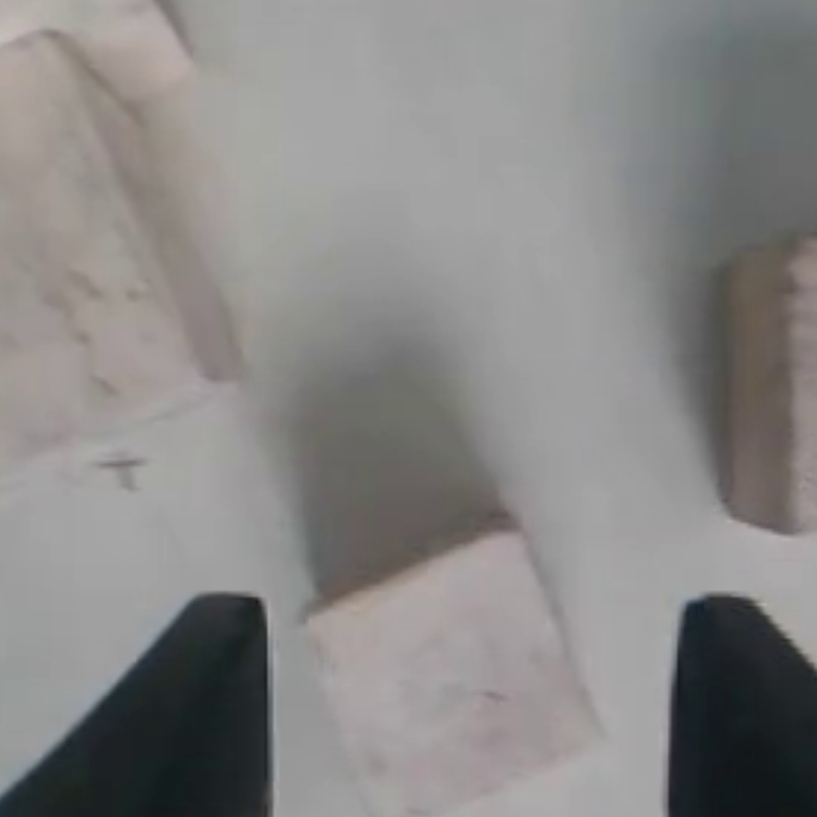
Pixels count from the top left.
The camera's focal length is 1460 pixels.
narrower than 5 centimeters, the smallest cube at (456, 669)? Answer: Yep
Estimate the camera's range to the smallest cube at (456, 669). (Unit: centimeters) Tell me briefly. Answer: The smallest cube at (456, 669) lies at roughly 23.6 centimeters from the camera.
